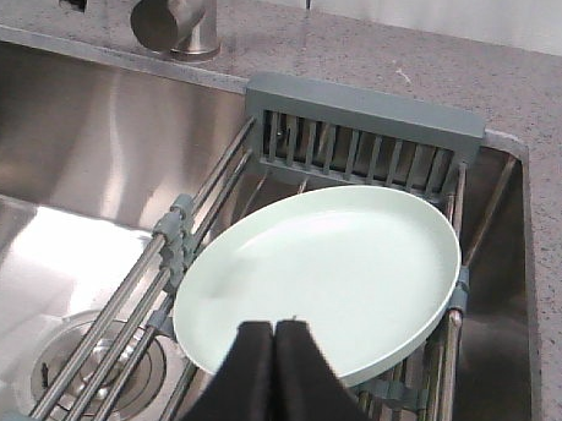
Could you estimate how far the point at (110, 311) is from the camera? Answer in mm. 323
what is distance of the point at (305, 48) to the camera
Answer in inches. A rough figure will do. 23
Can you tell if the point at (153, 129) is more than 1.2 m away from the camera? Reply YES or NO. NO.
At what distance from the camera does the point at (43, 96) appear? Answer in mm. 583
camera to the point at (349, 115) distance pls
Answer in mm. 491
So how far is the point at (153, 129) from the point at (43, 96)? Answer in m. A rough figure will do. 0.11
